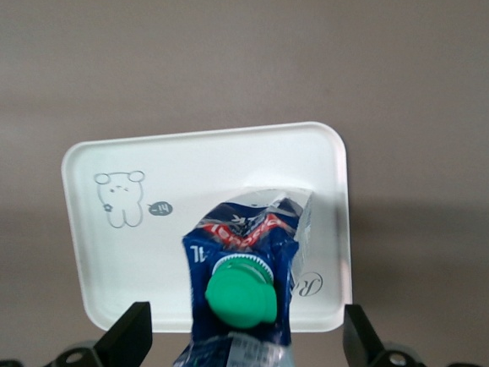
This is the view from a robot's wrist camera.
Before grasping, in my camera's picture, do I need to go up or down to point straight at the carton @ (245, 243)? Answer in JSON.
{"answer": "up"}
